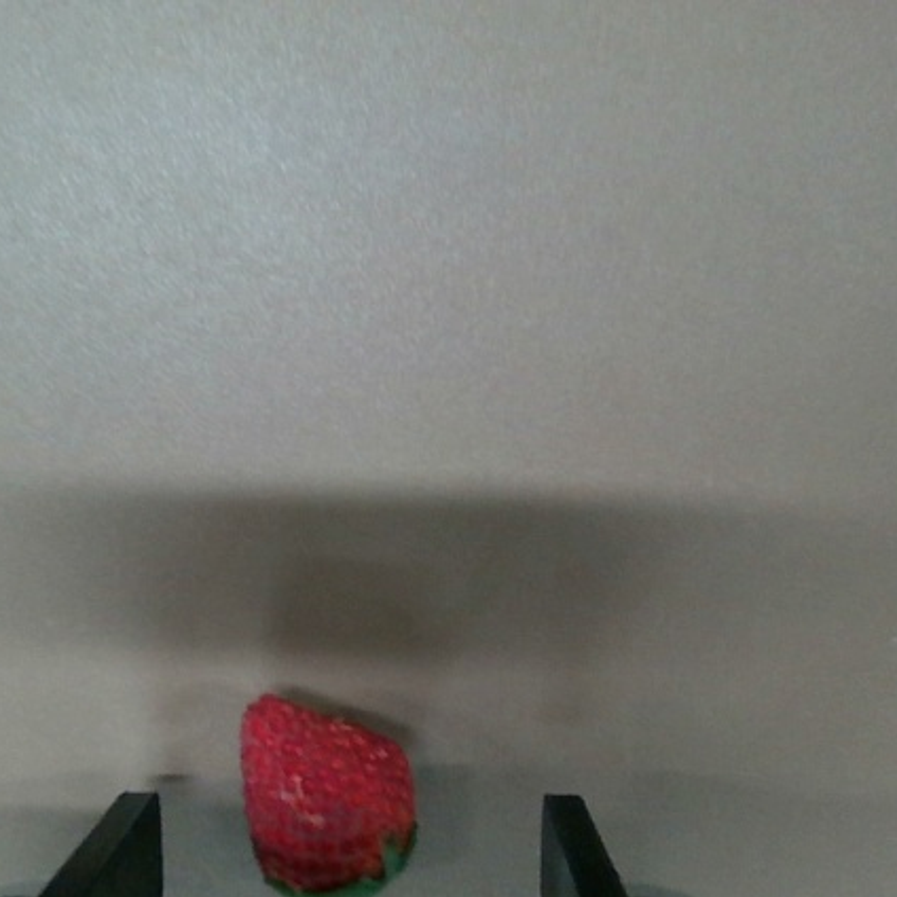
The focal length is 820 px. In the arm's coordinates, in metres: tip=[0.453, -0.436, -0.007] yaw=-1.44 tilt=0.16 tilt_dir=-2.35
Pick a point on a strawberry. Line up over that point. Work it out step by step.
Strawberry: at (328, 794)
Going straight down, the gripper lands at: (350, 826)
Gap right in the picture ~ -0.004 m
Gap up in the picture ~ 0.022 m
Picture right, in the arm's axes = (cos(yaw), sin(yaw)) = (cos(-1.44), sin(-1.44)) = (0.130, -0.991)
Picture up, in the arm's axes = (-sin(yaw), cos(yaw)) = (0.991, 0.130)
Move = gap right * picture right + gap up * picture up = -0.004 * (0.130, -0.991) + 0.022 * (0.991, 0.130) = (0.021, 0.007) m
Goal = tip + move = (0.453, -0.436) + (0.021, 0.007) = (0.474, -0.429) m
Length of the move = sqrt(0.021**2 + 0.007**2) = 0.022 m
Already lined up (within 0.02 m)? 0.022 >= 0.02, so no
